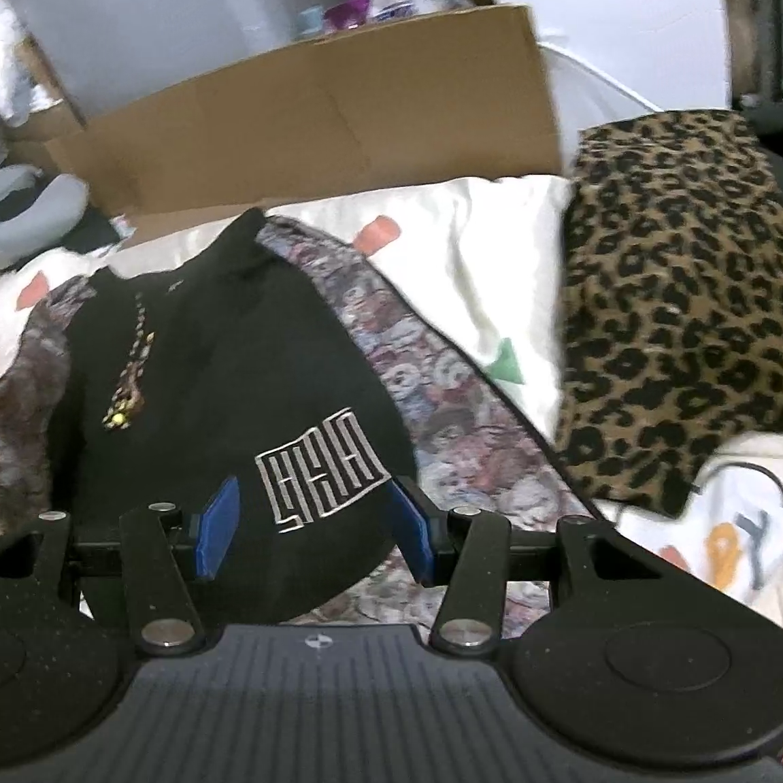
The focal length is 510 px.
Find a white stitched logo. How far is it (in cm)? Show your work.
Pixel: (324, 471)
Endpoints: (270, 498), (369, 444)
Span in pixels = √((369 - 270)² + (498 - 444)²) = 113 px
Real span ≈ 8.3 cm
Distance = focal length · real span / span in pixels = 510 · 8.3 / 113 = 37.5 cm
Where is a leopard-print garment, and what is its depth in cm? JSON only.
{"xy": [698, 336], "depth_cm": 25.7}
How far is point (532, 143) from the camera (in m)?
0.477
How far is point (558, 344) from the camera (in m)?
0.359
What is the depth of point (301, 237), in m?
0.534
